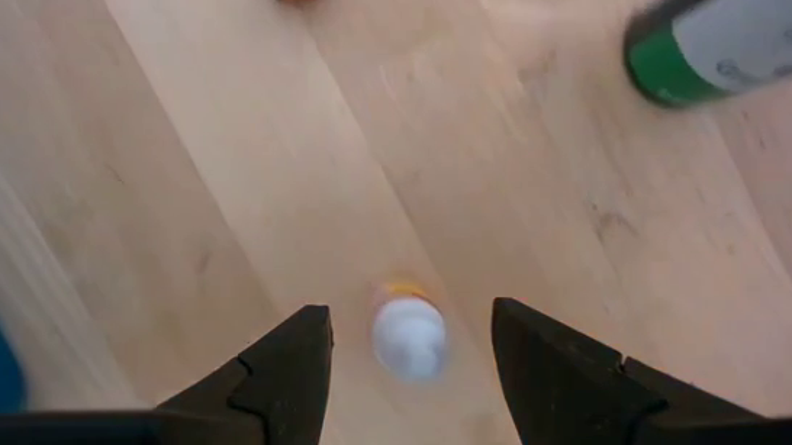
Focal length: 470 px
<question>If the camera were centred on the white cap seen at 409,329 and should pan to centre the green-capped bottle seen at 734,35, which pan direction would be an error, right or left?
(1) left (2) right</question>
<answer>1</answer>
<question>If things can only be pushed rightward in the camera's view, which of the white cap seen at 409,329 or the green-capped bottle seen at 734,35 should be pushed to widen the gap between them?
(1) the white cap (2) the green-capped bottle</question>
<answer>2</answer>
